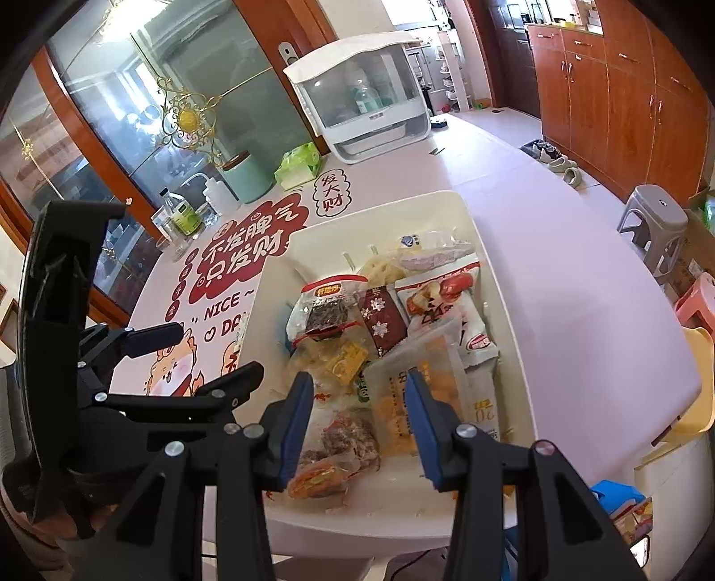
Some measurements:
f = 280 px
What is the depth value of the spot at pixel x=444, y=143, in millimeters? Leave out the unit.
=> 515
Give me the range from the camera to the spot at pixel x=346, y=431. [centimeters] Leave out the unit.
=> 21.9
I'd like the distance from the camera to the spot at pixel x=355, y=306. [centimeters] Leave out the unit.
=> 27.9
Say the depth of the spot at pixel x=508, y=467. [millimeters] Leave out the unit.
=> 63
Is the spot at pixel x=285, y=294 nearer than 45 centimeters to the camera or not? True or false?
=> True.
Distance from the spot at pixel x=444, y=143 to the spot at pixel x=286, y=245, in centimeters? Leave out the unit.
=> 41.6
